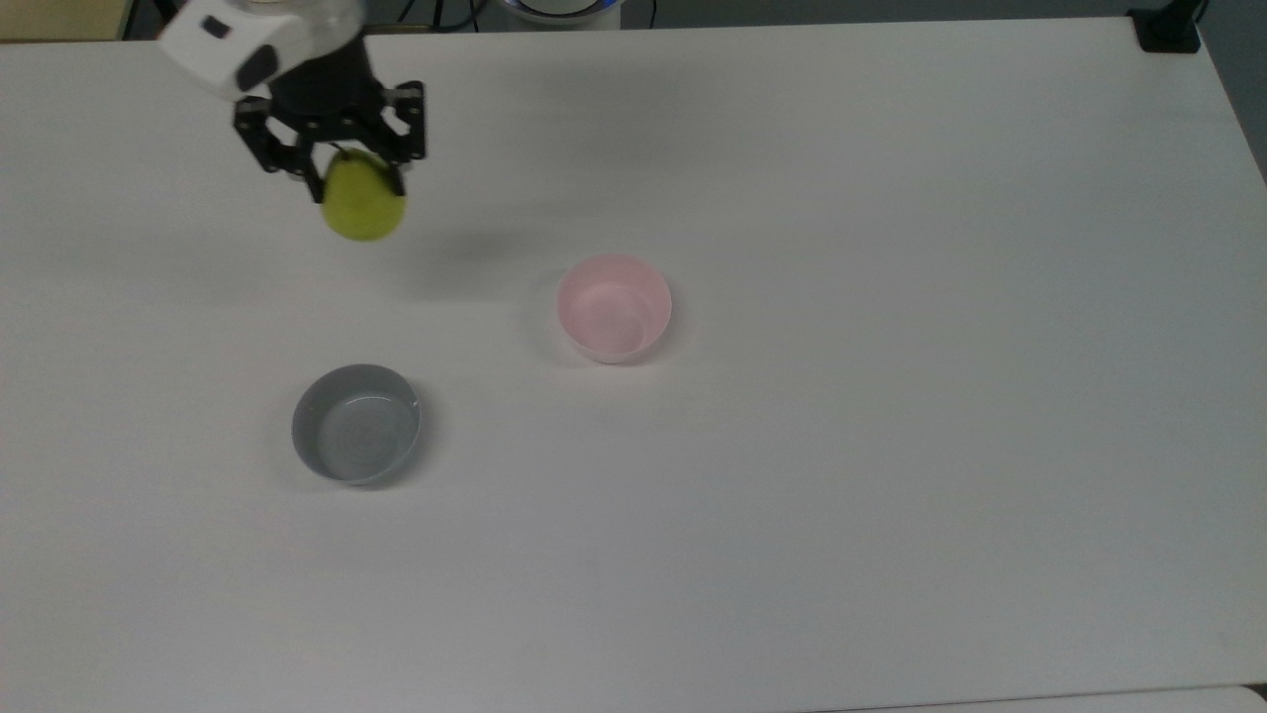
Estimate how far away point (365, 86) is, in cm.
63.6
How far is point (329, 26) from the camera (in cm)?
56.4
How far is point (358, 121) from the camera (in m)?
0.665
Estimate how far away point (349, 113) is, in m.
0.658
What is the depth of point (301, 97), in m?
0.610
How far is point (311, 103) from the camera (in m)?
0.614
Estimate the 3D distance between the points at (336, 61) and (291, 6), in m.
0.058
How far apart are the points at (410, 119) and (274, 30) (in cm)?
14.3
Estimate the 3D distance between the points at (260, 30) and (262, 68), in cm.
2.4
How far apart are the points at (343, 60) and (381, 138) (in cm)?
9.5
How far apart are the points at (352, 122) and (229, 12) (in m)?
0.128
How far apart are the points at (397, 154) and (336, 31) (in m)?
0.145
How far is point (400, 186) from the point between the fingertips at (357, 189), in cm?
3.8
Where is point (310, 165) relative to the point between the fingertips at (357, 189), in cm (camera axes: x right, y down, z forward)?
-2.8, -1.3, -3.3
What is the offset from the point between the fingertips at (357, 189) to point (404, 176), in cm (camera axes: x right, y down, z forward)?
4.3, -0.8, -1.4
